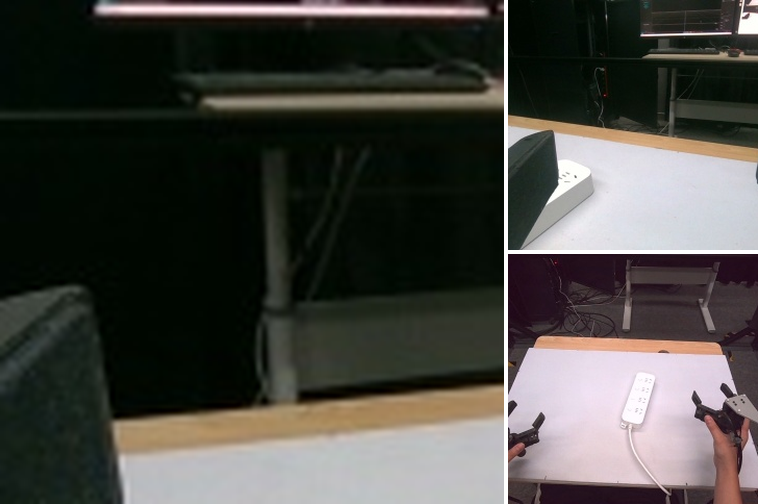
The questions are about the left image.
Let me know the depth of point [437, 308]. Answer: ~2.01 m
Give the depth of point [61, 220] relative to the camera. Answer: ~2.15 m
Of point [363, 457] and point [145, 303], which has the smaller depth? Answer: point [363, 457]
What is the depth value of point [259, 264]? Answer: ~2.17 m
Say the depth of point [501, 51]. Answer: ~1.94 m
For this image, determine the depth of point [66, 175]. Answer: ~2.14 m
